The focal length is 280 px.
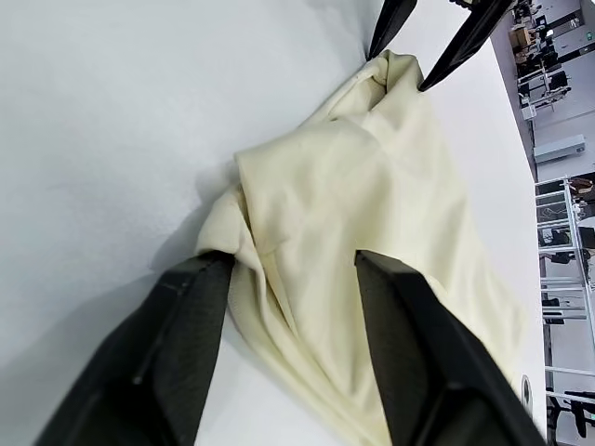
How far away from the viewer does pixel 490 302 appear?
274 mm

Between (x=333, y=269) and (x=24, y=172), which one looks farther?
(x=333, y=269)

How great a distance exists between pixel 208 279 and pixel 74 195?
0.044m

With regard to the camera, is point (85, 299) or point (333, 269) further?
point (333, 269)

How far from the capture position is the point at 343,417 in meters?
0.124

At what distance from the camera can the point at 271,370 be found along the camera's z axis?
0.112m

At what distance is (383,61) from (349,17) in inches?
1.64

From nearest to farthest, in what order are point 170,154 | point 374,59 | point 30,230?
point 30,230 < point 170,154 < point 374,59

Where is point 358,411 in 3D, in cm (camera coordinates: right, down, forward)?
(2.8, 7.6, 12.5)

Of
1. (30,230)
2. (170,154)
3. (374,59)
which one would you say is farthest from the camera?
(374,59)

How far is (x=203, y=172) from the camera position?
102mm

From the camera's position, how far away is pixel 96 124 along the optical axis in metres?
0.085

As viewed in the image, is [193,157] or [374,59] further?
[374,59]

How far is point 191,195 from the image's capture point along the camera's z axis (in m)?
0.099

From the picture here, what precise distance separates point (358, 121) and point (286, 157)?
73 mm

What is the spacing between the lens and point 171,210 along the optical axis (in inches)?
3.70

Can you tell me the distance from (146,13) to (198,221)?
0.076m

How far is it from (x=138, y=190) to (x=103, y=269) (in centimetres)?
2.6

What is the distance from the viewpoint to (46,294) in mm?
72

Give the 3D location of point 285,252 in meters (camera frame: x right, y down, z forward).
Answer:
(-0.004, 0.005, 0.106)

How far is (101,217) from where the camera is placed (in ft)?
0.270

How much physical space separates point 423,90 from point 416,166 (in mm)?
62

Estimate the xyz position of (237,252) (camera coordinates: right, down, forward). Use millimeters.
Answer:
(-19, 4, 92)
